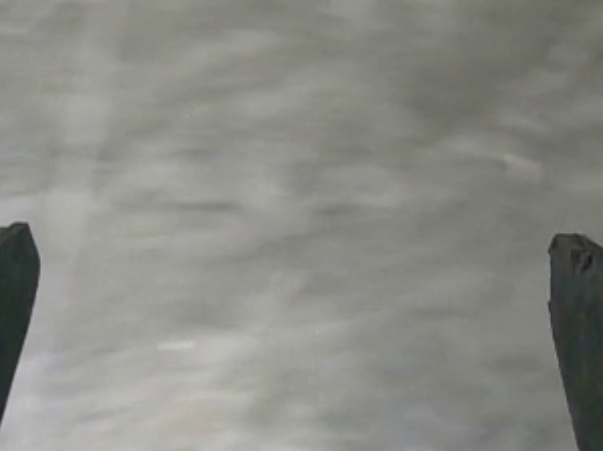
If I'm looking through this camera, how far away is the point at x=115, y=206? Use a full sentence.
The point at x=115, y=206 lies at roughly 31.0 centimeters from the camera.
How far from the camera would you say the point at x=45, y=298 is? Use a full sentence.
In camera coordinates, the point at x=45, y=298 has a depth of 30.7 centimeters.
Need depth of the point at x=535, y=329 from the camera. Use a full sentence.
From the lens, the point at x=535, y=329 is about 28.1 centimeters away.
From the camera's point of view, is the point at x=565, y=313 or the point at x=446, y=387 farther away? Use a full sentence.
In terms of distance to the camera, between the point at x=446, y=387 and the point at x=565, y=313 the larger belongs to the point at x=446, y=387.
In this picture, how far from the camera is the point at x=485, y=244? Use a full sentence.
The image puts the point at x=485, y=244 at a depth of 28.9 centimeters.
